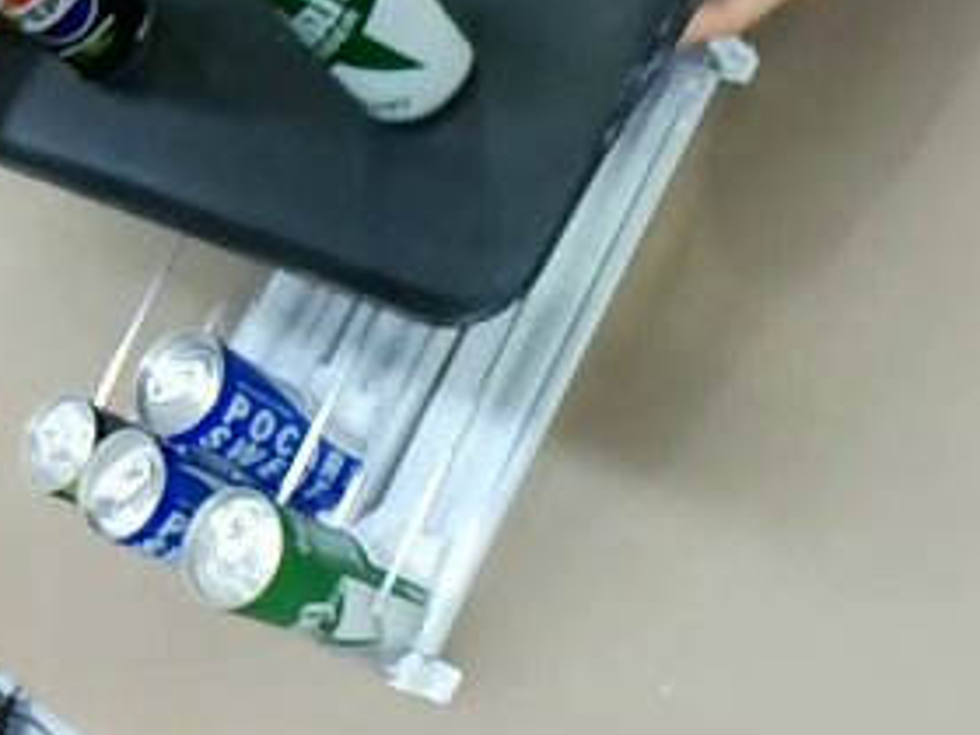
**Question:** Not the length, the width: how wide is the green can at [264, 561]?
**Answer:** Approximately 5 cm.

